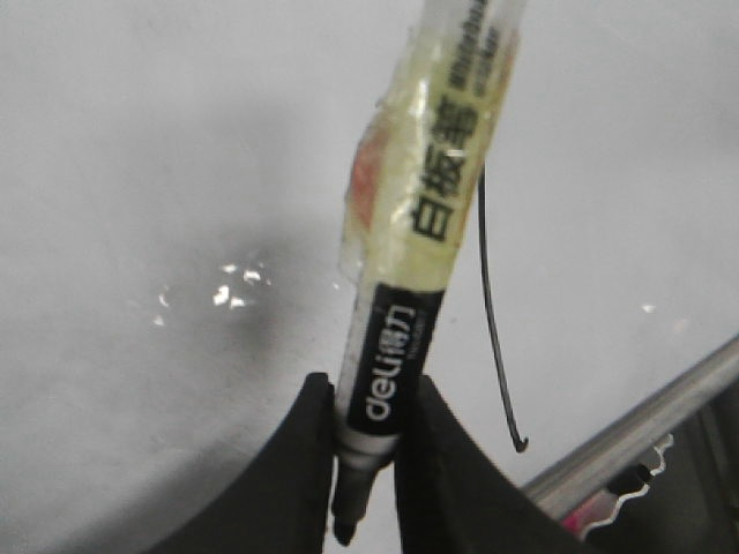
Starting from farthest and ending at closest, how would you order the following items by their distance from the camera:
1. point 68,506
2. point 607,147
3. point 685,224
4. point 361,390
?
1. point 685,224
2. point 607,147
3. point 68,506
4. point 361,390

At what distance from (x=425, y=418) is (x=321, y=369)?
84 millimetres

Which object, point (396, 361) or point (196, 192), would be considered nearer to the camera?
point (396, 361)

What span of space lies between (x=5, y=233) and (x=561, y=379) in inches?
7.66

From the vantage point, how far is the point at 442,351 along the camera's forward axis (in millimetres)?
195

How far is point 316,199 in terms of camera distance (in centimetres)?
16.4

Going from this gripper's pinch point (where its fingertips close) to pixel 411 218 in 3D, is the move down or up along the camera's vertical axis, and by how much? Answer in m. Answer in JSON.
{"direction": "up", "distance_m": 0.040}

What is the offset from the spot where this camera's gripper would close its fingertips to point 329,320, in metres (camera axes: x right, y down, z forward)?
(-0.012, -0.013, 0.055)

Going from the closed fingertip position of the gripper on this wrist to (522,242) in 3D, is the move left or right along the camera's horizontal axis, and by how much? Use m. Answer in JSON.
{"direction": "right", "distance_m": 0.057}

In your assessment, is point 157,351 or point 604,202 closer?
point 157,351

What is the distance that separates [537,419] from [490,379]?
31 mm

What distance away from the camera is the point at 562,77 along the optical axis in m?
0.218

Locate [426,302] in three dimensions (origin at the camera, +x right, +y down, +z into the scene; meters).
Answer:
(0.012, 0.010, 0.120)

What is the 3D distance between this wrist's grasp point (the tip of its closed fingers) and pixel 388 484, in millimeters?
85

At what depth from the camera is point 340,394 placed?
4.47 inches

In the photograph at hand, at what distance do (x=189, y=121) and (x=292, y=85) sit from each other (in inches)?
1.21

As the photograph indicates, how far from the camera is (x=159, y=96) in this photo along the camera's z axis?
14.0 centimetres

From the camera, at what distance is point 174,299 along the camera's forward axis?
146mm

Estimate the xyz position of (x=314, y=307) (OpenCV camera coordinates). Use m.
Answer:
(-0.016, 0.016, 0.168)

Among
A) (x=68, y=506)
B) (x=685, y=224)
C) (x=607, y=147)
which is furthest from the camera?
(x=685, y=224)

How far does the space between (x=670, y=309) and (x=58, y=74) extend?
0.853ft

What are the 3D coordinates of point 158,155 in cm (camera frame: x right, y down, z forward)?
(-5.2, -2.4, 14.1)

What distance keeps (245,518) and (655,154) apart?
0.809ft

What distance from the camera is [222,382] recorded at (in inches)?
6.14

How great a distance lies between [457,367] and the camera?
199mm

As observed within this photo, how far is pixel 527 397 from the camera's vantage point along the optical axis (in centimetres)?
21.8
